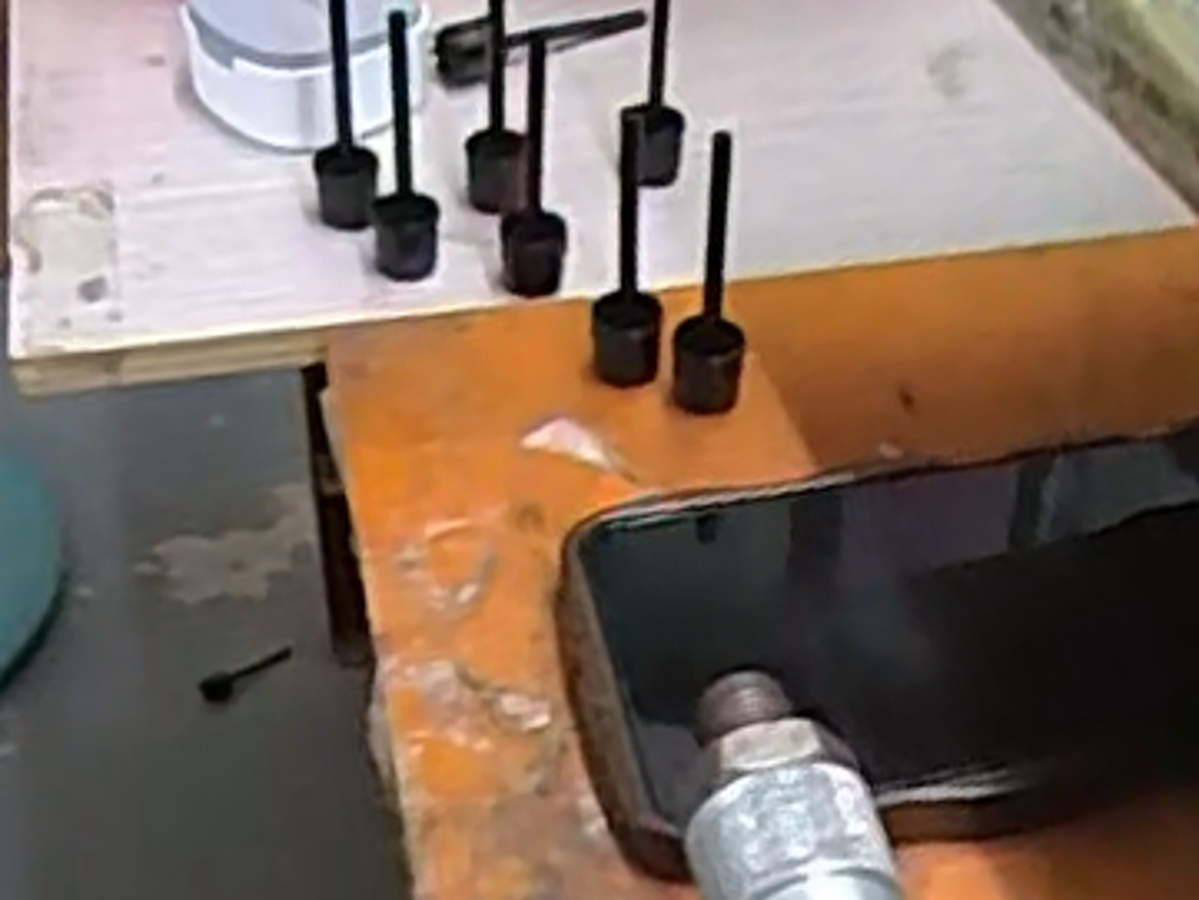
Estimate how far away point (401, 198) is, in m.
0.428
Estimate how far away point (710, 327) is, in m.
0.391
